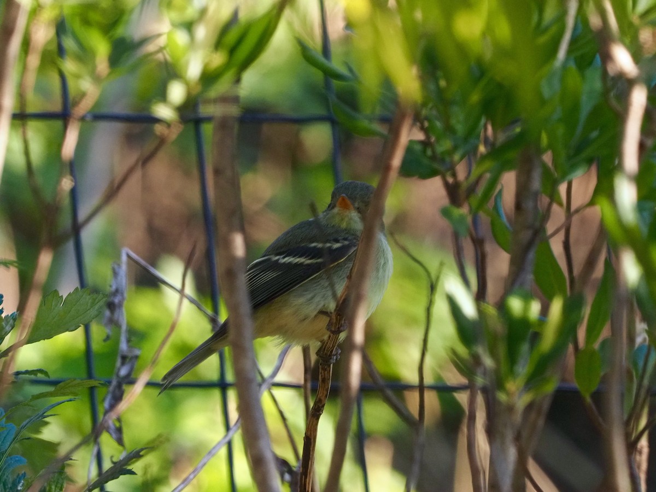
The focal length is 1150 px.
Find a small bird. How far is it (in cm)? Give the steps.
Position in the image: (304, 277)
Edge pixels: (160, 391), (373, 194)
Size in pixels = sqrt((373 - 160)^2 + (391 - 194)^2) = 290 px
True size: about 12.5 cm
Distance from the camera = focal length * true size / size in pixels = 1150 * 12.5 / 290 = 49.6 cm
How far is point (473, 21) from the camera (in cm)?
25.8
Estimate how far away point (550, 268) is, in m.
0.326
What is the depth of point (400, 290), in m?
0.617
